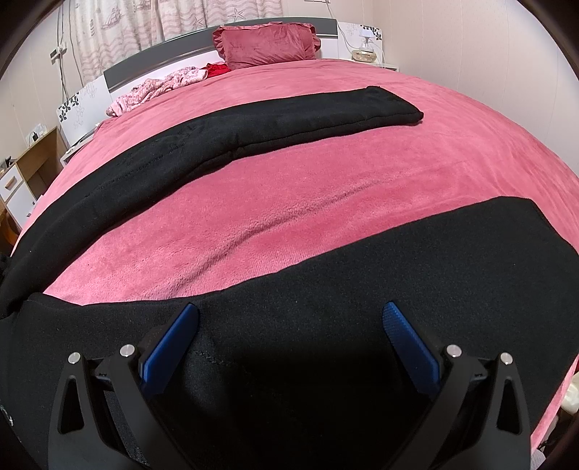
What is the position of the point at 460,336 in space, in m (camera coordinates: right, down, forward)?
(0.081, 0.045, 0.076)

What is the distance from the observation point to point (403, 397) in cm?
6.8

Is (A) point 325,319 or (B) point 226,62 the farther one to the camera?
(B) point 226,62

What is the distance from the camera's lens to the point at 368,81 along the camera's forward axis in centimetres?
44.8

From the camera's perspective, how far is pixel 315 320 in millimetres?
93

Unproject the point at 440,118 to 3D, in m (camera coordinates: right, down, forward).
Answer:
(0.252, -0.208, 0.266)

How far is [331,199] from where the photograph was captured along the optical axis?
14.6 cm

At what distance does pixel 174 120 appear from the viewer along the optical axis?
0.33 metres

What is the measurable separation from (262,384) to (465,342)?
0.315 ft

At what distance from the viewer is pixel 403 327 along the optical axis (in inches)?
3.02

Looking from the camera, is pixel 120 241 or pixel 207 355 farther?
pixel 120 241

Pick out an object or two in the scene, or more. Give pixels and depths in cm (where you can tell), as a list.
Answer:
- pillow (267, 45)
- pink plush bed cover (289, 202): 14.7 cm

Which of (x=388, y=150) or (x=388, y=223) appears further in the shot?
(x=388, y=150)

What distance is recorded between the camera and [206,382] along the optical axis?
0.252 ft

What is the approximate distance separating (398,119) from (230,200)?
9.05 inches

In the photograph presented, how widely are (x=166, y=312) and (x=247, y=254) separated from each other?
0.06 m

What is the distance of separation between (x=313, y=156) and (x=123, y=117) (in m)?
1.04

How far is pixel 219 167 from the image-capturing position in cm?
18.4
